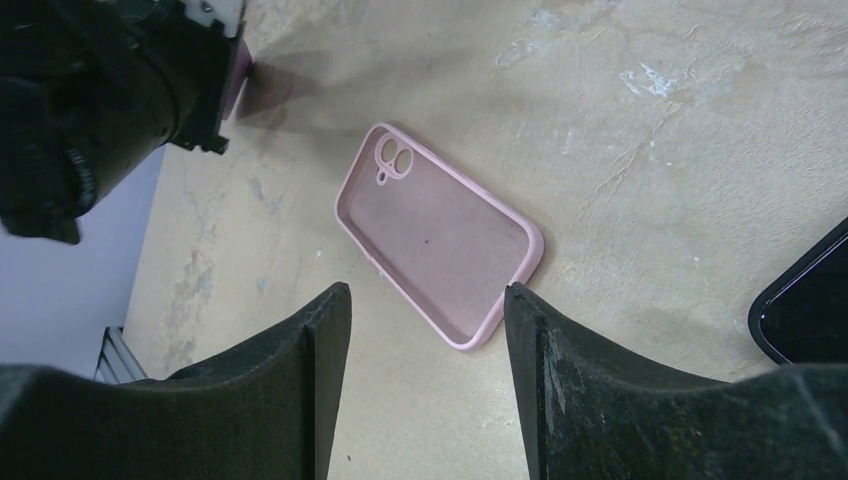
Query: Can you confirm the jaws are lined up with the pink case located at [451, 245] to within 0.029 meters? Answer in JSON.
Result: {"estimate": false}
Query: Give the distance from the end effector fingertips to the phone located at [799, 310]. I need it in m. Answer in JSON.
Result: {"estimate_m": 0.121}
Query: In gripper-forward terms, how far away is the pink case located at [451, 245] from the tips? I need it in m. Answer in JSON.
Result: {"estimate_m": 0.073}
